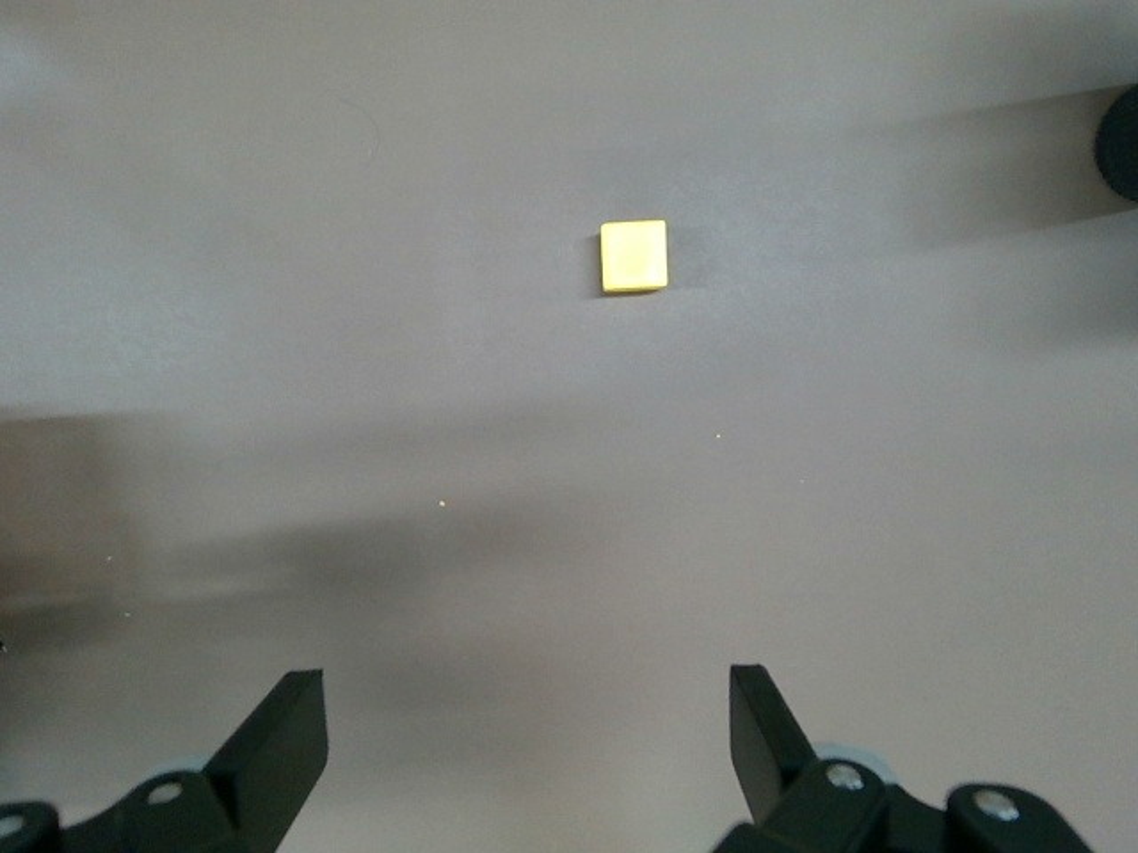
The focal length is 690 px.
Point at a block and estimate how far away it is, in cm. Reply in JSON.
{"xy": [633, 256], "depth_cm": 51.5}
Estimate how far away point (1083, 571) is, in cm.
57.8
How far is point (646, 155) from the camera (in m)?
0.546
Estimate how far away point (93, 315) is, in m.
0.582
